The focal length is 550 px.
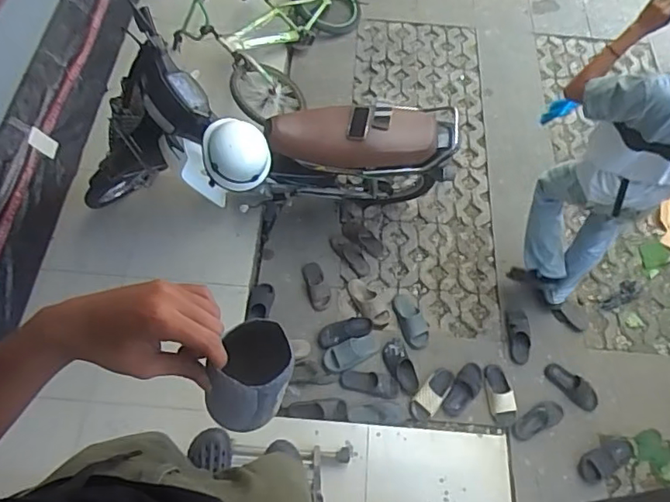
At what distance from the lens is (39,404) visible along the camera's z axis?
2139 millimetres

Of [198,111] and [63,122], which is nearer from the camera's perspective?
[198,111]

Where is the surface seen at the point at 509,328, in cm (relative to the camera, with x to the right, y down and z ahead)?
(79.1, 35.1, 249.4)

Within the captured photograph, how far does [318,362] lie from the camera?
7.803 feet

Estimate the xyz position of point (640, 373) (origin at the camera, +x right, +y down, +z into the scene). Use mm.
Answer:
(1342, 537, 2413)

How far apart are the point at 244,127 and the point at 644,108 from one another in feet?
3.993

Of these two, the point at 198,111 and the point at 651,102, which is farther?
the point at 198,111

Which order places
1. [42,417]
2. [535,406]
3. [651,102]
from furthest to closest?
[535,406], [42,417], [651,102]

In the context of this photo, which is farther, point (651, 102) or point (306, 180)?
point (306, 180)

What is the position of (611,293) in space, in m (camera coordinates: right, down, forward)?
(1.326, 0.206, 2.632)

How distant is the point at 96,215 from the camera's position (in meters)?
2.542

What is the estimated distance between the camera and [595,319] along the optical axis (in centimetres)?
256.9

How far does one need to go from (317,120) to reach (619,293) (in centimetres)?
167.5

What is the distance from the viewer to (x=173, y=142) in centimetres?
196.5

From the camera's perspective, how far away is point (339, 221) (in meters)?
2.631

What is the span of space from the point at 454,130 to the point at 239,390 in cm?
195.7

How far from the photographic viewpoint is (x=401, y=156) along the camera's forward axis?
2.179 meters

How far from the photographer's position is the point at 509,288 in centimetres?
255.6

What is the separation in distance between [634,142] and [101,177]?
1908 mm

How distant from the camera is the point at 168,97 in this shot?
72.91 inches

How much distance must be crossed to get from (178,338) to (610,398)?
7.905 ft

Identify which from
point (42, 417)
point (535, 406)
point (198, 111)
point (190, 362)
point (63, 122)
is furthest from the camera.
point (63, 122)

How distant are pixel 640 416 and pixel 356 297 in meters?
1.310
